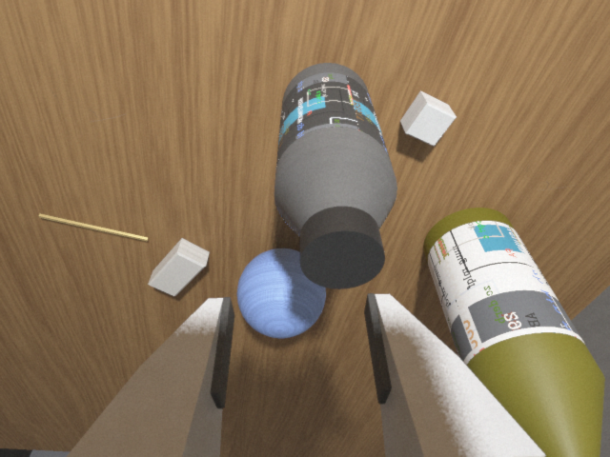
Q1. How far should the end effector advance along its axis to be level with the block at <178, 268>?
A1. about 0.120 metres

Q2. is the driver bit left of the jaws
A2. yes

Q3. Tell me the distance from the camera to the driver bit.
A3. about 0.287 metres

